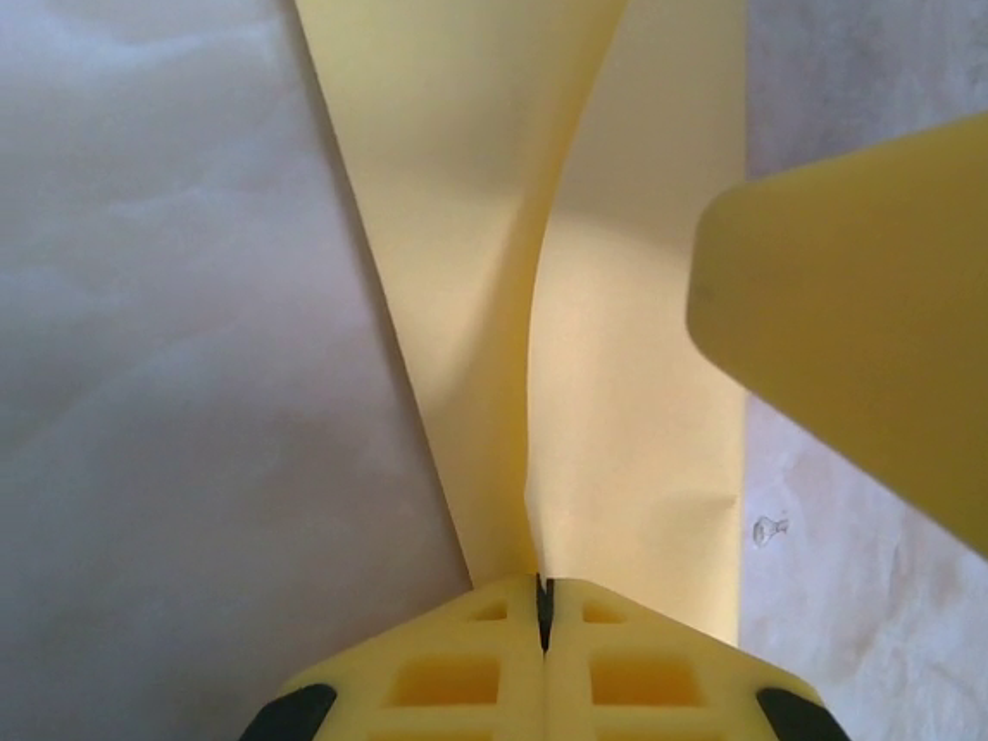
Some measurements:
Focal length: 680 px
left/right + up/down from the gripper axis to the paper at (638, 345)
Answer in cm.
The in-plane displacement from the gripper axis to the paper at (638, 345) amounts to 1.5cm to the right and 2.6cm up.
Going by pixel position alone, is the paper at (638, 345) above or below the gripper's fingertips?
The paper at (638, 345) appears above the gripper's fingertips in the image.
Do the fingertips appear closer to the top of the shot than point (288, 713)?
Yes.
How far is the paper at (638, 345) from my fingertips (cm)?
The straight-line distance between the gripper tips and the paper at (638, 345) is 4.5cm.
